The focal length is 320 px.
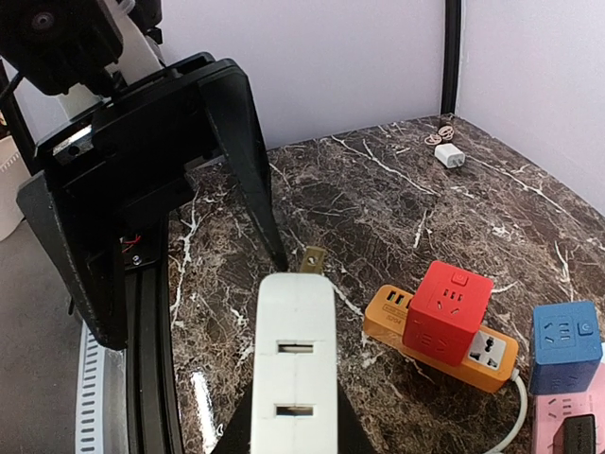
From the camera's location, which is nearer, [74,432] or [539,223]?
[74,432]

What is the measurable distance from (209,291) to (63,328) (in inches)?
8.64

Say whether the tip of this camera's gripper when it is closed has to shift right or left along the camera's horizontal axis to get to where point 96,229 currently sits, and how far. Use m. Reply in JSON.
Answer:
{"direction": "left", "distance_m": 0.093}

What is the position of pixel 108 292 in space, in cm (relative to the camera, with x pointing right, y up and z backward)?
(-7.6, -2.7, -11.7)

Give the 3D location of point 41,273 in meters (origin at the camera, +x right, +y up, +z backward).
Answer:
(-0.434, -0.079, -0.437)

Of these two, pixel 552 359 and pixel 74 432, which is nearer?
pixel 552 359

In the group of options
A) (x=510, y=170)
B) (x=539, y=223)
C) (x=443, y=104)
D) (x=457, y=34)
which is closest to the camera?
(x=539, y=223)

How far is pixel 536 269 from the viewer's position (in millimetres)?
341

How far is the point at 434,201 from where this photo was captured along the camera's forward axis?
1.544ft

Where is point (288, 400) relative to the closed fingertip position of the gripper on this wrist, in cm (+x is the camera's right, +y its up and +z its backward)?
(-0.1, 1.9, 3.8)

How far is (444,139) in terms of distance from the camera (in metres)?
0.602

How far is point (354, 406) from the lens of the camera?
0.074 metres

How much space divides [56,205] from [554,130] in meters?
0.743

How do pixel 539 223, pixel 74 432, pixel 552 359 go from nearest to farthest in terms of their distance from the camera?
pixel 552 359 → pixel 74 432 → pixel 539 223

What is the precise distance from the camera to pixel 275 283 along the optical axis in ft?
0.232

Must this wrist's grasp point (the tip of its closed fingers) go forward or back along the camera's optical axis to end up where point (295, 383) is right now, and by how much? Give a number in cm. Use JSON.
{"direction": "back", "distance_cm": 3.6}

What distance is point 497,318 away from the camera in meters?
0.303

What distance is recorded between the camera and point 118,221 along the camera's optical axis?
0.507 ft

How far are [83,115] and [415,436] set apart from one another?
12.87 inches

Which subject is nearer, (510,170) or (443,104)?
(510,170)

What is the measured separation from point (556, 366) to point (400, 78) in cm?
71.1

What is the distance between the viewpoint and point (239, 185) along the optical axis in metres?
0.109

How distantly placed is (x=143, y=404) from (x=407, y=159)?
0.566 metres

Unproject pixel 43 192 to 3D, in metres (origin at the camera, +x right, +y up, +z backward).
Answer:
(-0.101, 0.014, -0.104)

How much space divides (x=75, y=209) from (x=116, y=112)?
0.046m

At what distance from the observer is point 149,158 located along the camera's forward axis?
0.140 m

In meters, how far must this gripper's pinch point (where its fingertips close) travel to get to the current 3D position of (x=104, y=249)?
0.106
